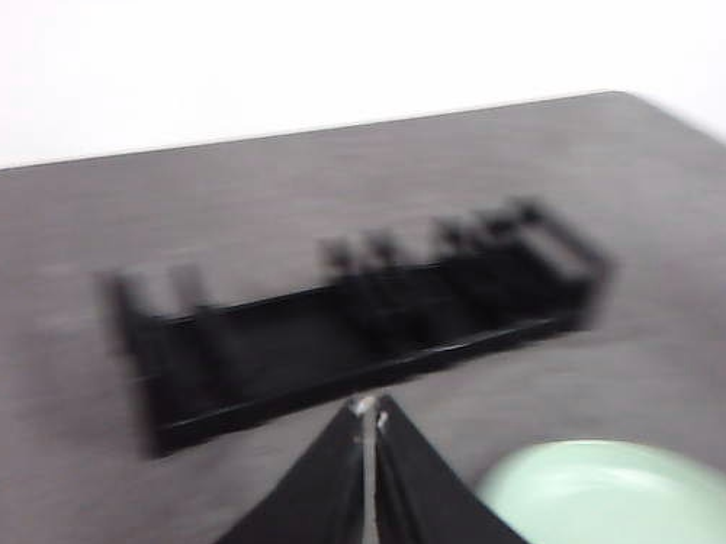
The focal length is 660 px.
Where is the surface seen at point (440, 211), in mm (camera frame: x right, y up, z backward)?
(89, 70, -749)

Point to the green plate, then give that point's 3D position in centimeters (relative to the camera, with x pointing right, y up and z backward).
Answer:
(649, 527), at (19.4, -17.3, -44.9)

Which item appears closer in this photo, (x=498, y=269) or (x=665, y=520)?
(x=665, y=520)

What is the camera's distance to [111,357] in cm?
52.0

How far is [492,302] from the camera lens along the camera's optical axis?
602 mm

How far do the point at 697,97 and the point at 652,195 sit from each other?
0.505 meters

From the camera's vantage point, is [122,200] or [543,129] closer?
[122,200]

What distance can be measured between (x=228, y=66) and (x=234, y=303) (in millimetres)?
336

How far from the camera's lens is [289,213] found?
0.709m

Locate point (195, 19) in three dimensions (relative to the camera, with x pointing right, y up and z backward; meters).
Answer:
(-0.186, 0.280, -0.731)

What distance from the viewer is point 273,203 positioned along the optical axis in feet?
2.367

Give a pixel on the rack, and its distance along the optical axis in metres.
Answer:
(346, 324), 0.569 metres

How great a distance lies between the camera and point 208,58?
76.2cm

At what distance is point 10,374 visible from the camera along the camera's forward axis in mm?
497

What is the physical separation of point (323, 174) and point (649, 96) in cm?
67.8

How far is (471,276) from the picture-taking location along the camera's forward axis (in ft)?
2.051

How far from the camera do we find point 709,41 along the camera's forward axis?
113.6cm

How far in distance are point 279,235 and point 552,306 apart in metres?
0.278

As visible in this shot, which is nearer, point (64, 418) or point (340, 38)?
point (64, 418)
